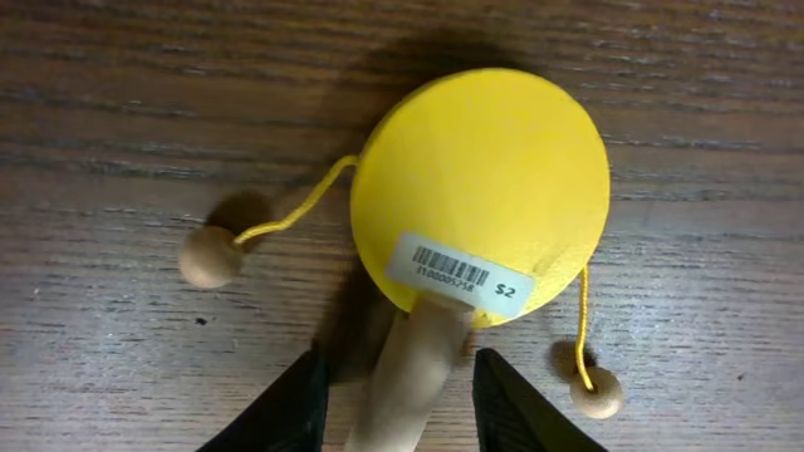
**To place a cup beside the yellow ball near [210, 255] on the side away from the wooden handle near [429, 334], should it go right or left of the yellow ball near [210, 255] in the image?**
left

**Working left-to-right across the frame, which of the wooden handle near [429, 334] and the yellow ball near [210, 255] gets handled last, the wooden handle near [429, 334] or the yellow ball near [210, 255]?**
the wooden handle

